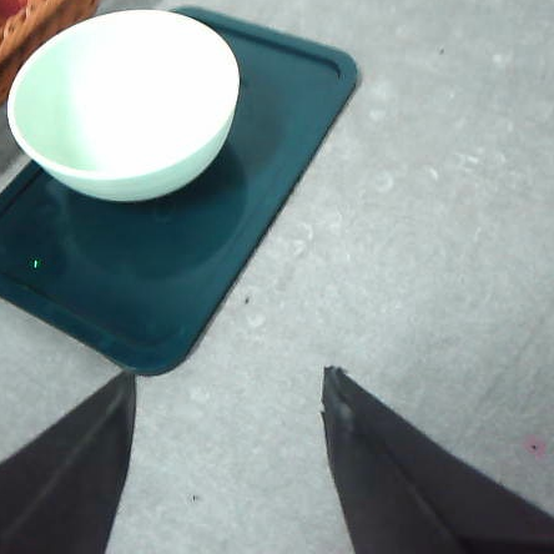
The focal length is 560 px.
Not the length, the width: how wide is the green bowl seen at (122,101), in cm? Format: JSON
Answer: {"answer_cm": 12.5}
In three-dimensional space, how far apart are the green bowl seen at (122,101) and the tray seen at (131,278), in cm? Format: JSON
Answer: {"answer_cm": 12.1}
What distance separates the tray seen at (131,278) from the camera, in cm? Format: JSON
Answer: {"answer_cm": 32.9}
